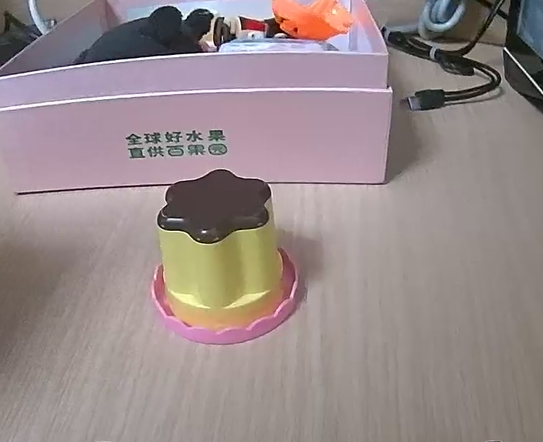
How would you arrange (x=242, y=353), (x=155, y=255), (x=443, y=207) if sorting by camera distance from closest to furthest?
(x=242, y=353) → (x=155, y=255) → (x=443, y=207)

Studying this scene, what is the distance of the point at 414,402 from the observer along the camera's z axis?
162 millimetres

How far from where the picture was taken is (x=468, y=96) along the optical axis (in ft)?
1.165

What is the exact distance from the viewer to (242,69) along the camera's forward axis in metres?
0.234

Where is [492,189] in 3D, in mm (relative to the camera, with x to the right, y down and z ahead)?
(113, -19, 264)

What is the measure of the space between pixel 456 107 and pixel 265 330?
0.772ft

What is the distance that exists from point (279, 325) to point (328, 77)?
11.3 cm

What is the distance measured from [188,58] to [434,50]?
0.848ft

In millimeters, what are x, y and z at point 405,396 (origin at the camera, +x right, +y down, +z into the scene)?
(43, 56, 165)

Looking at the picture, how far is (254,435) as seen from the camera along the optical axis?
0.155 meters

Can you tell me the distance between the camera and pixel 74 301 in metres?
0.207

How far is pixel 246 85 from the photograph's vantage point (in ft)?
0.783

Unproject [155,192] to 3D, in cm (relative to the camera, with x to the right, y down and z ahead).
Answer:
(-5.8, -1.5, 26.8)

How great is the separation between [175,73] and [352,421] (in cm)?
16.5

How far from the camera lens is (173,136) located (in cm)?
25.4

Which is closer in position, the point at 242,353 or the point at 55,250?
the point at 242,353

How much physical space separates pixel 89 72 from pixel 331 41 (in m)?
0.165

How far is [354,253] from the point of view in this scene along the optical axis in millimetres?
224

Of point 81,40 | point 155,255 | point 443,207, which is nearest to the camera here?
point 155,255

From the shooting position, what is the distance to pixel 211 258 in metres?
0.174

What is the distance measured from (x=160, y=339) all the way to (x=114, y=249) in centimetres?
6.1

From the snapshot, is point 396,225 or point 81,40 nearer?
point 396,225
